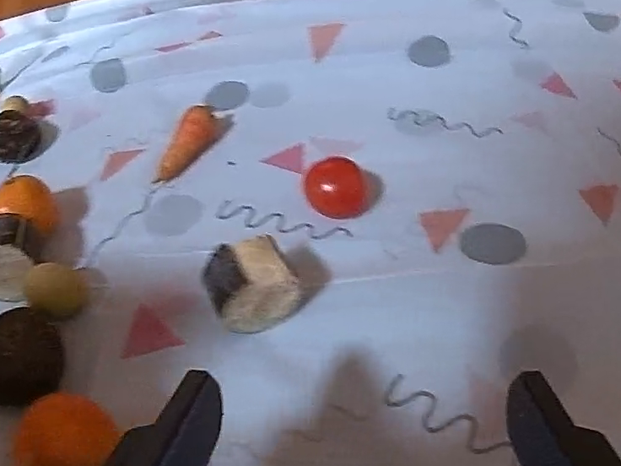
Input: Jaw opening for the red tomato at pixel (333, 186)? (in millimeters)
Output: 29
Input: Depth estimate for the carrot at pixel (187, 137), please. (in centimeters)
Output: 28.2
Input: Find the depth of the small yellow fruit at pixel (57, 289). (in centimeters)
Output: 19.6
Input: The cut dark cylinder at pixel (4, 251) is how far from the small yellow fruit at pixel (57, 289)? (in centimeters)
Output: 3.4
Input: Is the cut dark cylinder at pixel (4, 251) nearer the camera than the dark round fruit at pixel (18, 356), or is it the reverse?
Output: dark round fruit
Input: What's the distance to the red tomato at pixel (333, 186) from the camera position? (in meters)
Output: 0.237
